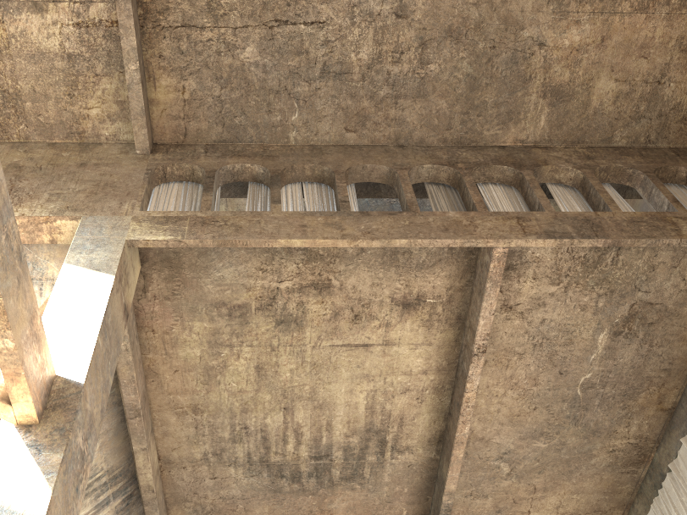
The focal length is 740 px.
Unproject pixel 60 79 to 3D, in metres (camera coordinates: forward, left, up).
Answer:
(10.52, 3.84, 2.39)

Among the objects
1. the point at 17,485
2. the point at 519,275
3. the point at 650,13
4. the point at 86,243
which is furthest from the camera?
the point at 650,13

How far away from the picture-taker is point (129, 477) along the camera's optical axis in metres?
11.4

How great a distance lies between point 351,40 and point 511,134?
2.75m

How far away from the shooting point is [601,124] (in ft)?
37.8

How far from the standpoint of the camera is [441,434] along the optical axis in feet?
37.9

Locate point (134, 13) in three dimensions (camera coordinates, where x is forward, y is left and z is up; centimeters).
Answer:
(993, 264, 303)

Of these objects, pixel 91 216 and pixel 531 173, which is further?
pixel 531 173

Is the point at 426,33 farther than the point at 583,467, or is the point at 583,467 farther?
the point at 583,467

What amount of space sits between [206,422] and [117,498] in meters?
2.01

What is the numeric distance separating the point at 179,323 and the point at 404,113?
440cm

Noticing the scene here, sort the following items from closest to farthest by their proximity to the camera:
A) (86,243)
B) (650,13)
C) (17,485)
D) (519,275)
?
(17,485) → (86,243) → (519,275) → (650,13)

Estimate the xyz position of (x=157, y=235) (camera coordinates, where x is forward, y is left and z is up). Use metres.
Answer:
(8.82, 2.18, 0.25)

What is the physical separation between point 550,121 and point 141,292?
6373mm

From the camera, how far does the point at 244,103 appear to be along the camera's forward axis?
10903mm

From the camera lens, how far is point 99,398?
701 centimetres

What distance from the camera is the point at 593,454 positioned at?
1204 centimetres

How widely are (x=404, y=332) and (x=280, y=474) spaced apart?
11.0 ft

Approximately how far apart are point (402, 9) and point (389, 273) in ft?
11.4

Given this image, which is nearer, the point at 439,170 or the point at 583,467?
the point at 439,170

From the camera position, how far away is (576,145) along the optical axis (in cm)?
1164

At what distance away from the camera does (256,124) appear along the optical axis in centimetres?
1107

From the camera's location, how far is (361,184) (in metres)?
11.5
